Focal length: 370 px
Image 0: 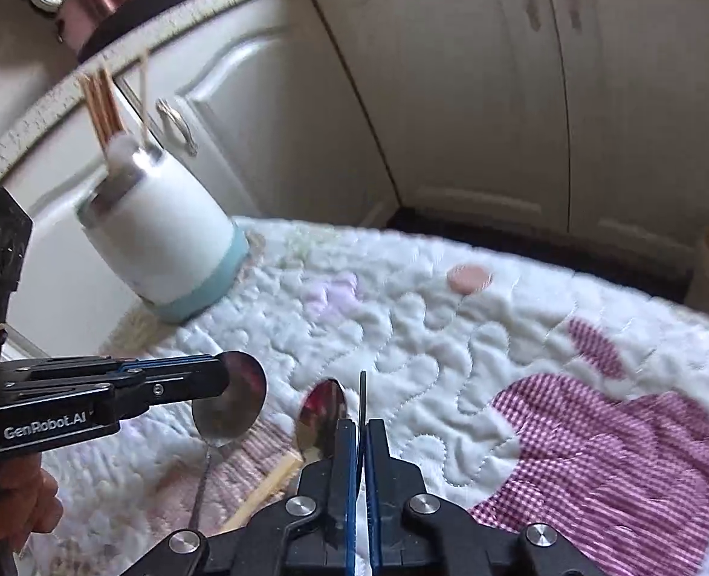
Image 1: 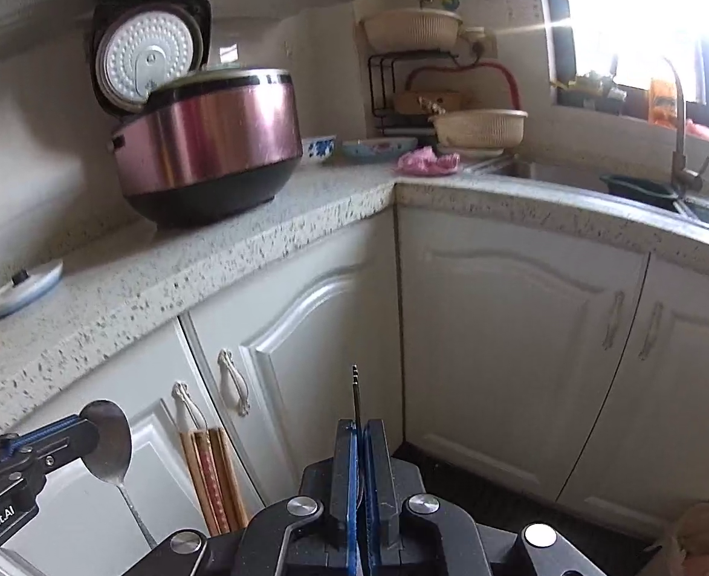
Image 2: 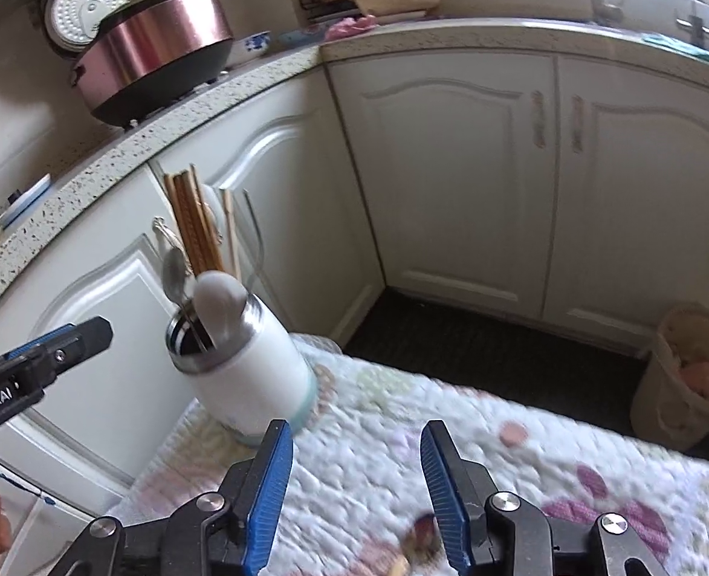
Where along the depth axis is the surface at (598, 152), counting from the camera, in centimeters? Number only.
53.4
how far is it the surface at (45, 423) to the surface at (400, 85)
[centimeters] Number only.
82.0
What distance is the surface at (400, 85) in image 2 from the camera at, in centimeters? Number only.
65.6
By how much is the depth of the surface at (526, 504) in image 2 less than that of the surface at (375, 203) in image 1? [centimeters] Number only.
53.5
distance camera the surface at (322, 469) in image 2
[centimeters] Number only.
28.9
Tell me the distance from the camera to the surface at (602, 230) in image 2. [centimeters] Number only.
62.7
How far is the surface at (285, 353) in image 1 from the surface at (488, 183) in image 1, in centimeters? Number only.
42.5
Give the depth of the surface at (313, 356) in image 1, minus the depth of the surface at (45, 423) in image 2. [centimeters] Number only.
24.1
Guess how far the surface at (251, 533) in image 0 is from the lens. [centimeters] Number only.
6.4
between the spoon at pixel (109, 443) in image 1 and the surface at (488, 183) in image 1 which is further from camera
surface at (488, 183) in image 1
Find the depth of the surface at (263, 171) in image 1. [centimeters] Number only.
48.5
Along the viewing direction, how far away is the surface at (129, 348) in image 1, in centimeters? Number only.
33.0
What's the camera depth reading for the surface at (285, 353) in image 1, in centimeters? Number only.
53.4
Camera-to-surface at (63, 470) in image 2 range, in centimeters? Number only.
36.5
